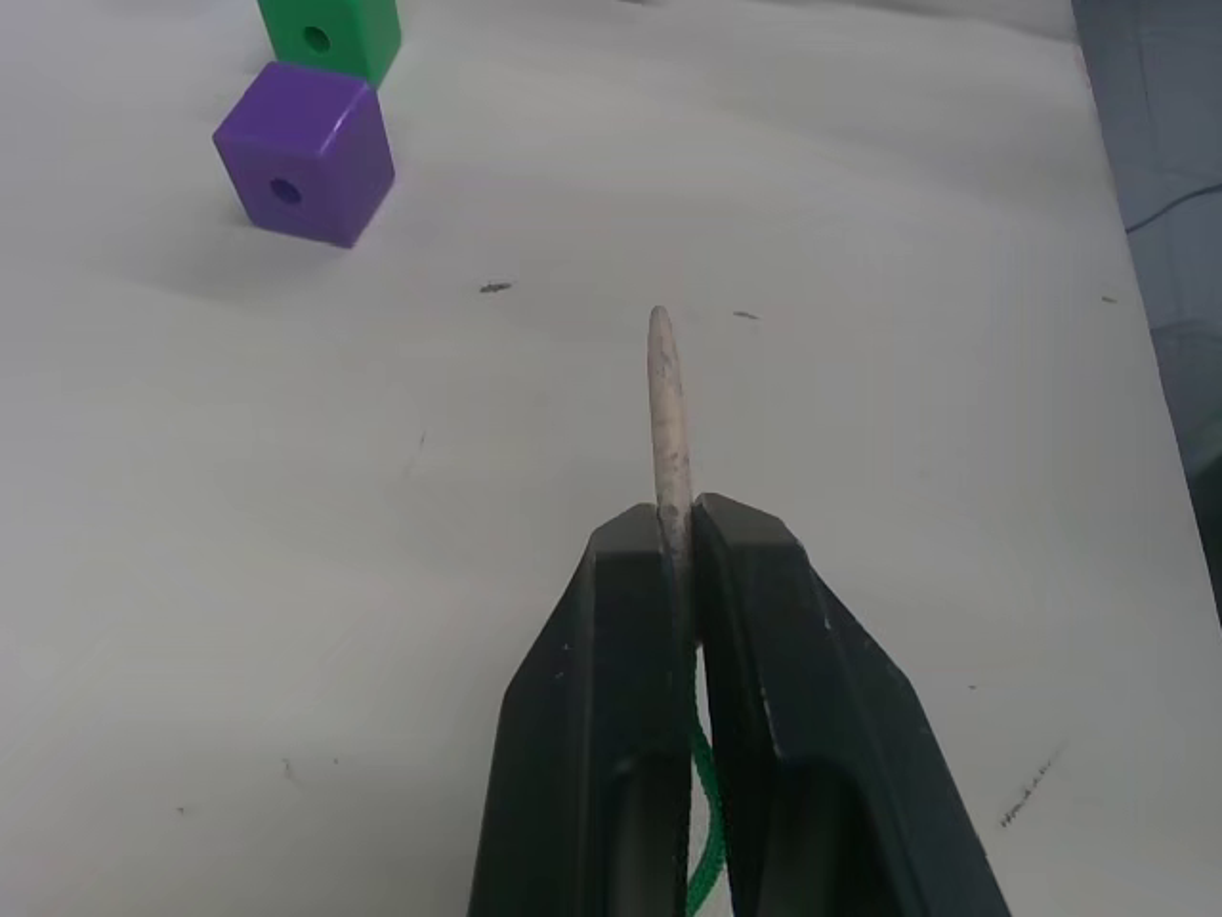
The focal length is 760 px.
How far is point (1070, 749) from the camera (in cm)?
13.3
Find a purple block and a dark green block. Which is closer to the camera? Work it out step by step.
Purple block: pixel (304, 155), depth ≈ 16.3 cm
Dark green block: pixel (327, 29), depth ≈ 20.1 cm
Comparison: 16.3 < 20.1
Closer: purple block
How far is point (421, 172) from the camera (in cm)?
20.3
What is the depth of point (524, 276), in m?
0.19
